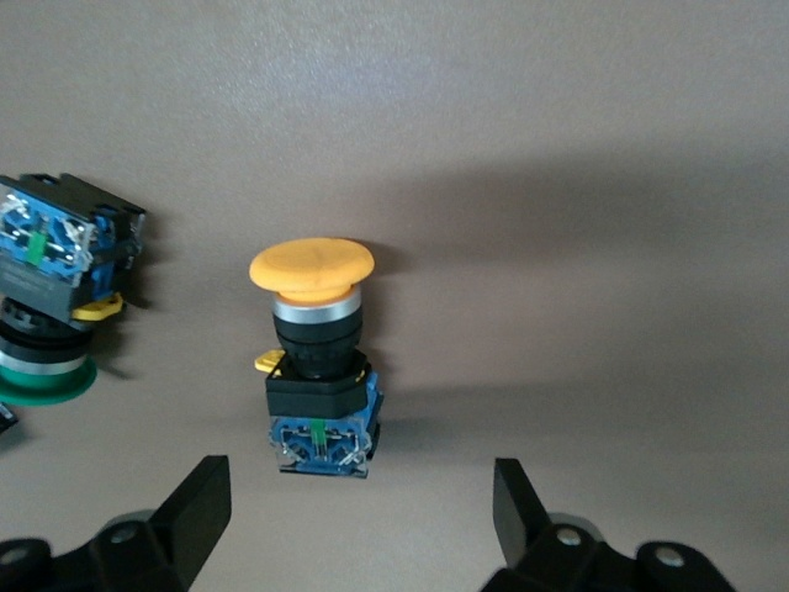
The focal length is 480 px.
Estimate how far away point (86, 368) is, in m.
0.188
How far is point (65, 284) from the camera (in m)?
0.154
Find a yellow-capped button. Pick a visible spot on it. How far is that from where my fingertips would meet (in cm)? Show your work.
Where the fingertips would meet: at (366, 471), depth ≈ 16.4 cm
Yellow-capped button: at (308, 270), depth ≈ 14.5 cm
Ahead = object depth − fingertip depth = 14.5 − 16.4 = -1.9 cm
Right of the fingertips ≈ -1.6 cm
Down from the fingertips ≈ -6.8 cm
Total distance = √(ahead² + right² + down²) = √((-1.9)² + (-1.6)² + (-6.8)²) = 7.2 cm
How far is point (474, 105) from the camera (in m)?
0.148
